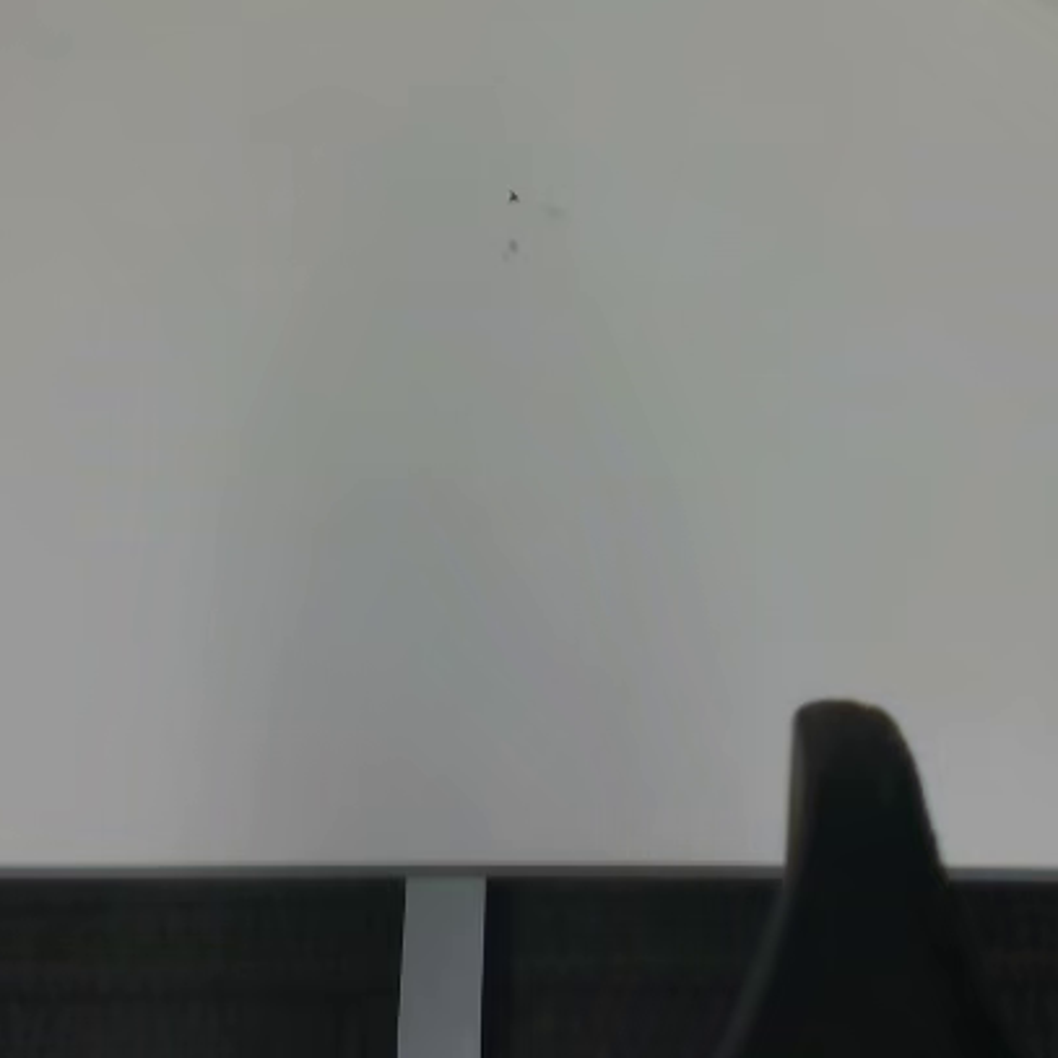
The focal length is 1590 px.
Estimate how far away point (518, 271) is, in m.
0.560
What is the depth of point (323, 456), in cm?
53.2
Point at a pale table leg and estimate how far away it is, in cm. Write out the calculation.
Pixel: (445, 908)
Opposite edges: (400, 966), (481, 968)
Size in the image = √((481 − 400)² + (968 − 966)²) = 81 px
True size ≈ 6.4 cm
Distance = focal length × true size / size in the image = 1590 × 6.4 / 81 = 125.6 cm
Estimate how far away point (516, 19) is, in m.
0.610
